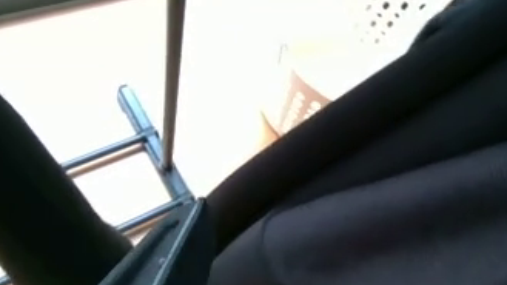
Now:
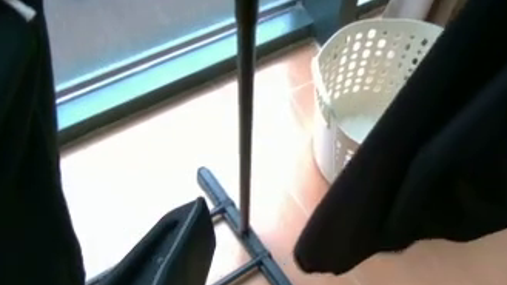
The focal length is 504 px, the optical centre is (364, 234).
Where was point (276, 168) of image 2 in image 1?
[213, 100]
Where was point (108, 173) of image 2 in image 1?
[5, 73]
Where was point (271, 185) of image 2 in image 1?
[205, 119]
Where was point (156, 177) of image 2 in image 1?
[66, 88]
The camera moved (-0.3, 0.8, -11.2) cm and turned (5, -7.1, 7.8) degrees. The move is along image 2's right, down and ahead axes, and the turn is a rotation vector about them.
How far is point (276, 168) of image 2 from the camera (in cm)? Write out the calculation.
In image 1: (213, 100)
Lens distortion: small
Without the rotation = (213, 100) rotated by (-5, 7.1, -7.8) degrees = (268, 166)
Shift in x = 268 − 276 = -8 px, too small to triangulate
Estimated depth ≈ 139.0 cm
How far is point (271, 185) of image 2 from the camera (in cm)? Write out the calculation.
In image 1: (205, 119)
Lens distortion: small
Without the rotation = (205, 119) rotated by (-5, 7.1, -7.8) degrees = (263, 185)
Shift in x = 263 − 271 = -8 px, too small to triangulate
Estimated depth ≈ 136.7 cm
